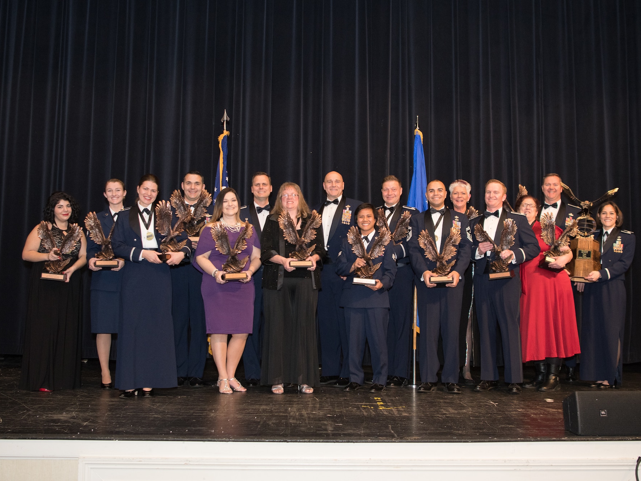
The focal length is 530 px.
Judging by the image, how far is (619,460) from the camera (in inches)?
120

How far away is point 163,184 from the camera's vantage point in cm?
679

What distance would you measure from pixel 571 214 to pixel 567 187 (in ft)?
1.50

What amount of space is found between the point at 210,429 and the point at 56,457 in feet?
2.77

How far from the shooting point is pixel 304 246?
4.28m

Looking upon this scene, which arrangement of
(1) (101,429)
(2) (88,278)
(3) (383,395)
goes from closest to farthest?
1. (1) (101,429)
2. (3) (383,395)
3. (2) (88,278)

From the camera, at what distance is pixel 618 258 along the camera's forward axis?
16.1 feet

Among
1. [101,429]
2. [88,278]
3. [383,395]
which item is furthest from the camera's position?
[88,278]

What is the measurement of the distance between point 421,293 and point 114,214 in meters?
2.84

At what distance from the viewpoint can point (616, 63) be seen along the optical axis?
7017 mm

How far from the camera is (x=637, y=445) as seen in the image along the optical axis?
3035 millimetres

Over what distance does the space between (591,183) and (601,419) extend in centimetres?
468

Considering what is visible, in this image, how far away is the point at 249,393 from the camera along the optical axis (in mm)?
4359

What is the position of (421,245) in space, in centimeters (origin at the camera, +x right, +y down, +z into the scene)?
(87, 4, 449)

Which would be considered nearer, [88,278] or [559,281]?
[559,281]

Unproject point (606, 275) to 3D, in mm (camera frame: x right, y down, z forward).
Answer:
(2643, 320, 4808)

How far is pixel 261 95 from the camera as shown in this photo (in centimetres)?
688

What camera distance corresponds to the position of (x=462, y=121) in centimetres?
694

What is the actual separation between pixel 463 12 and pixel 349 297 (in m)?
4.67

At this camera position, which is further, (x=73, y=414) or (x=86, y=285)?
(x=86, y=285)

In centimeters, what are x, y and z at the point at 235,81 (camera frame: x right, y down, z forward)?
(-110, -205, 686)

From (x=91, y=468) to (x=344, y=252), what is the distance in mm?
2493

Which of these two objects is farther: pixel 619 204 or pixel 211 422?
pixel 619 204
